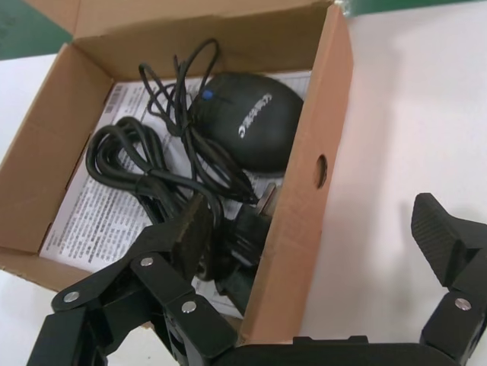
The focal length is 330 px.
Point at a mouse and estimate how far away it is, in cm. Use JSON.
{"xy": [246, 107], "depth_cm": 19.6}
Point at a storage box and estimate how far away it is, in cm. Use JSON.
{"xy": [278, 36], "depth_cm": 21.6}
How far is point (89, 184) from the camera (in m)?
0.283
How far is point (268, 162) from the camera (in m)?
0.194
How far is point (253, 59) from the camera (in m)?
0.243
